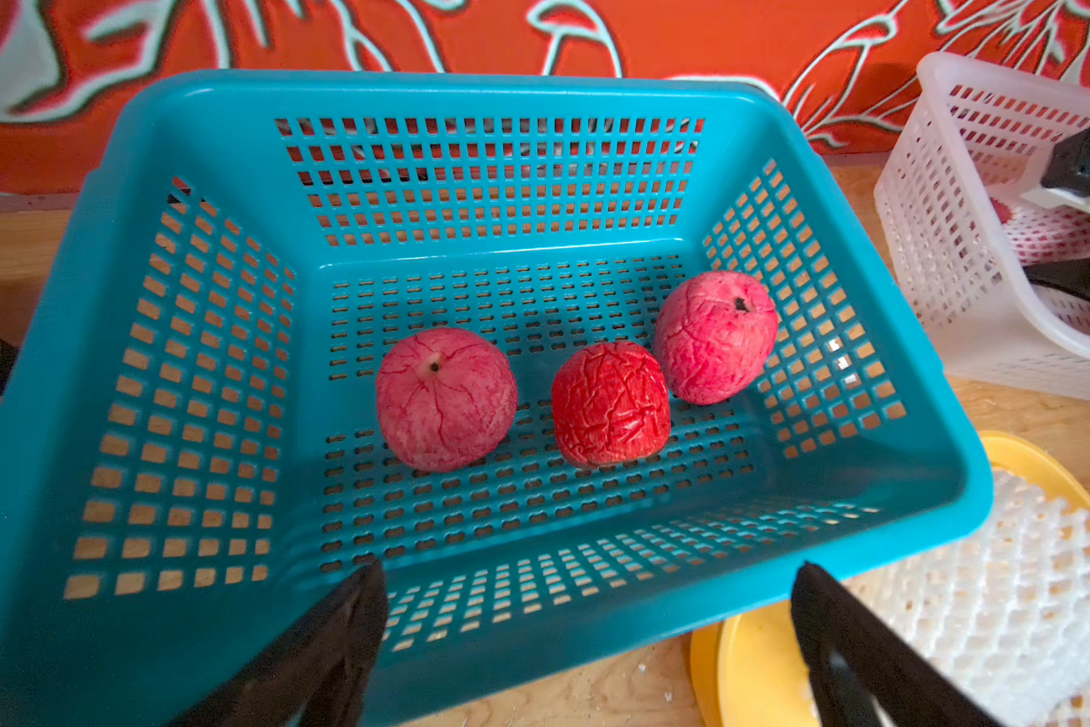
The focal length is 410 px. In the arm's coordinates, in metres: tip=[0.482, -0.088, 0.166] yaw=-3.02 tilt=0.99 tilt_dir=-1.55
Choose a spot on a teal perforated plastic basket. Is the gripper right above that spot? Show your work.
Teal perforated plastic basket: pixel (442, 91)
Spot straight below the gripper: (563, 589)
Gap right in the picture ≈ -0.076 m
Gap up in the picture ≈ 0.221 m
Picture right, in the arm's axes = (cos(yaw), sin(yaw)) = (cos(-3.02), sin(-3.02)) = (-0.993, -0.121)
Picture up, in the arm's axes = (-sin(yaw), cos(yaw)) = (0.121, -0.993)
Move = gap right × picture right + gap up × picture up = -0.076 × (-0.993, -0.121) + 0.221 × (0.121, -0.993) = (0.102, -0.210) m
New position = tip + move = (0.482, -0.088) + (0.102, -0.210) = (0.584, -0.298) m
Distance to move = √(0.102² + (-0.210)²) = 0.233 m
Lined up (within 0.02 m)? 0.233 ≥ 0.02, so no
